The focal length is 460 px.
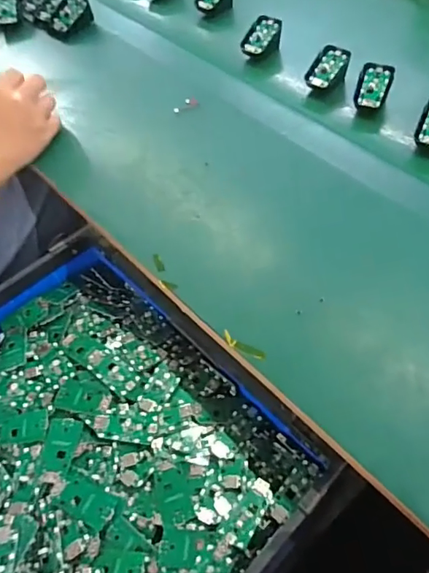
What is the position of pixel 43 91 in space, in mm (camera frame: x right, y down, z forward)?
(-220, -257, 640)

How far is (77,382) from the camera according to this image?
1.792 ft

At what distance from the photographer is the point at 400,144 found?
1.892 feet

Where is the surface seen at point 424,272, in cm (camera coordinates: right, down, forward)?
(23.2, -1.5, 48.3)

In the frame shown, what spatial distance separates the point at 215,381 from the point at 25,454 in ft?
0.680

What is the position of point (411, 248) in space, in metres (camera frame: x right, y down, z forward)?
(0.222, -0.042, 0.493)

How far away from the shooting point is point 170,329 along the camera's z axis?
58.4 cm

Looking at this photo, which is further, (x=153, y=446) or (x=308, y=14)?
(x=308, y=14)

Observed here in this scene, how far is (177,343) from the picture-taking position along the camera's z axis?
572mm

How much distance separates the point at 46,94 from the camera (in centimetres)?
63.6

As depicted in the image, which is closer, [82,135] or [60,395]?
[60,395]

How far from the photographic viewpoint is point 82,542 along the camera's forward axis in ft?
1.516

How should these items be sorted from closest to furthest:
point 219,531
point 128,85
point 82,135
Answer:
point 219,531 < point 82,135 < point 128,85

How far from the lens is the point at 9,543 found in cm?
45.8

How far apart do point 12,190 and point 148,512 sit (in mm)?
455

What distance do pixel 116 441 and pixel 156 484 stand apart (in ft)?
0.199

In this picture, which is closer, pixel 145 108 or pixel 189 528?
pixel 189 528

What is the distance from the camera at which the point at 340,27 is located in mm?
909

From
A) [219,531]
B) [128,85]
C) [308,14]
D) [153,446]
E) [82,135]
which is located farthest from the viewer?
[308,14]

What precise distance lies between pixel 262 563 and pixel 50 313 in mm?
383

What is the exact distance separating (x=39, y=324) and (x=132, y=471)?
226 millimetres

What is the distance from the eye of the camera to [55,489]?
0.486 metres

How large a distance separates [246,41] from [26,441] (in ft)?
2.023
